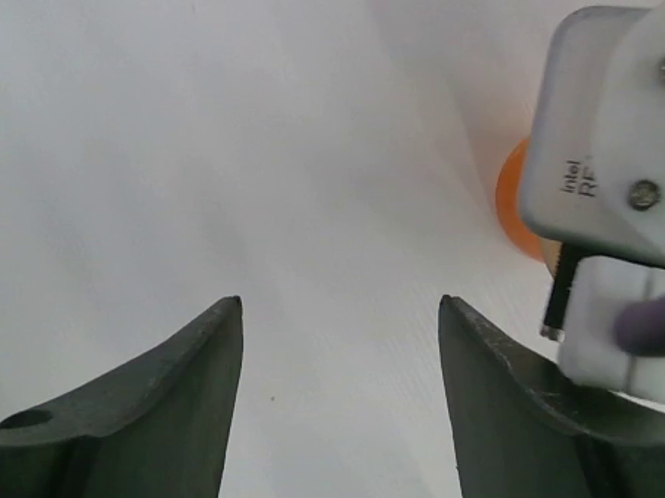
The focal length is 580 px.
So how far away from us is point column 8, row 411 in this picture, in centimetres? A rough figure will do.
40 cm.
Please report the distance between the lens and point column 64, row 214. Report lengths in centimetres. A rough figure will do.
39 cm.
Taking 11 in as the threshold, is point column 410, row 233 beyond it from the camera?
Yes.
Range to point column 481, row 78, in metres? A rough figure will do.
0.37 m.
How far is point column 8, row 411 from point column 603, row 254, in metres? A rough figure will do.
0.43 m.
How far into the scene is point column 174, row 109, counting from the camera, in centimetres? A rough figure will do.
38 cm.
